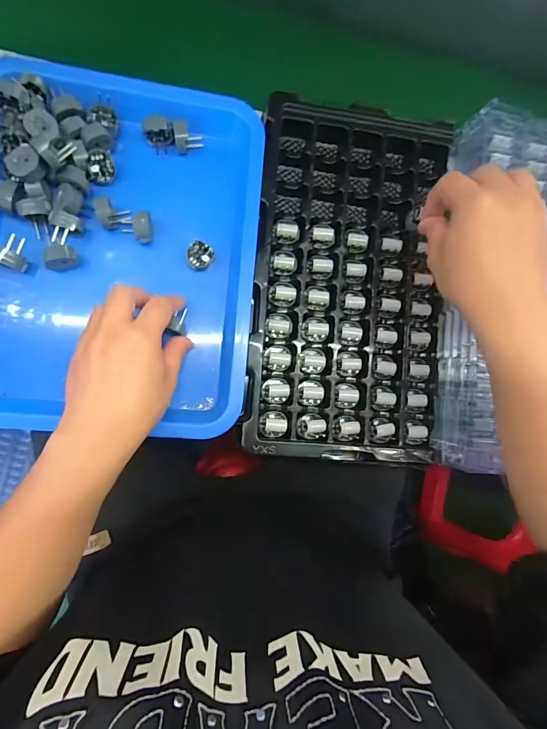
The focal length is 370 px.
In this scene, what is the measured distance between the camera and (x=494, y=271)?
274 mm

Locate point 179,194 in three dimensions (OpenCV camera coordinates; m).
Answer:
(-0.100, -0.182, 0.395)

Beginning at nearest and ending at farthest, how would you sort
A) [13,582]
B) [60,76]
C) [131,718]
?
[131,718] → [13,582] → [60,76]

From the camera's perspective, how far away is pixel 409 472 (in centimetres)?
109.4

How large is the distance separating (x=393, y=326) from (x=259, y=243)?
164mm

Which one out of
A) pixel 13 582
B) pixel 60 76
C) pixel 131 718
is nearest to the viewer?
pixel 131 718

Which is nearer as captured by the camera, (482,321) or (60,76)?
(482,321)

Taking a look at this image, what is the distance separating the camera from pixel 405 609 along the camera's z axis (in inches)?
11.98

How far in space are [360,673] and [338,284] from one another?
31.5 centimetres

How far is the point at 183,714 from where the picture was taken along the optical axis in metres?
0.202

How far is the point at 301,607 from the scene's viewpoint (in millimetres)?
300

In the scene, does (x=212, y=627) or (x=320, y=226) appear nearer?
(x=212, y=627)

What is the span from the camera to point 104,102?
353 millimetres

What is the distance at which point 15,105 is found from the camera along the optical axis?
325 mm

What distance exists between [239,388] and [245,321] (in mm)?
64

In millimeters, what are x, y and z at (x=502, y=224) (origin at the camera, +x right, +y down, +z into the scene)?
(168, -103, 272)

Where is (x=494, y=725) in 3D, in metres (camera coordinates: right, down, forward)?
(0.129, 0.210, 0.216)

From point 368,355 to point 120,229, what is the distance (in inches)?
10.96

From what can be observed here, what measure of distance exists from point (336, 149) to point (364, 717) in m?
0.466

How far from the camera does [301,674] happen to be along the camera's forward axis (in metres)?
0.235

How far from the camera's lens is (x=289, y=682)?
0.235 metres

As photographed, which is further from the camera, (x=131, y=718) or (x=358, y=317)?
(x=358, y=317)

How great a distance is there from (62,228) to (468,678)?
0.474 m
